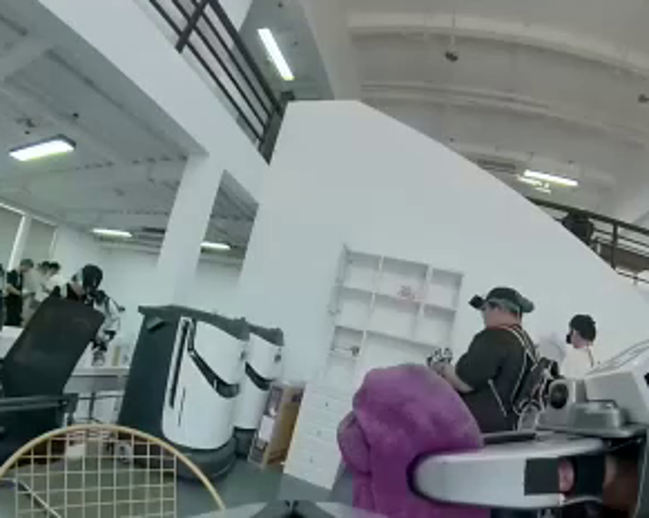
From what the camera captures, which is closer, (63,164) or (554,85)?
(63,164)

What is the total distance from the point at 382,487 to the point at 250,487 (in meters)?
2.161

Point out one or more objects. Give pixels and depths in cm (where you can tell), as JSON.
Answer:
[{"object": "chair", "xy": [83, 490]}, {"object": "cloth", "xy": [420, 423], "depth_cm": 17.1}]

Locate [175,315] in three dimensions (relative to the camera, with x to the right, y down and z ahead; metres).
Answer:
(-0.902, 0.323, 1.894)

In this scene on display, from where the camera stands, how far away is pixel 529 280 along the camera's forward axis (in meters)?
2.710

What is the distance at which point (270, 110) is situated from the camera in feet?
12.894

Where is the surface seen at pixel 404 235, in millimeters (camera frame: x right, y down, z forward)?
(710, -217, 3031)

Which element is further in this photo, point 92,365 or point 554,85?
point 554,85

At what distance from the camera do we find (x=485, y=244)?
2.876 meters

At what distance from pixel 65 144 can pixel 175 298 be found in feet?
6.069

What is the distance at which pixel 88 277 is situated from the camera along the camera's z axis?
7.768ft

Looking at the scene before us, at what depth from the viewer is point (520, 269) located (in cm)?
275.7

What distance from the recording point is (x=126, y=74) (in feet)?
5.972

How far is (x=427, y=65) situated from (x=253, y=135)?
139.02 inches

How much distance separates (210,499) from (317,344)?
155.2 cm

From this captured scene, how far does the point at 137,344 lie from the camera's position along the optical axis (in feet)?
6.115

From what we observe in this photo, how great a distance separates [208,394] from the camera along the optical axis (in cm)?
181.1

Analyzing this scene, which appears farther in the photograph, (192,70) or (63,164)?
(63,164)
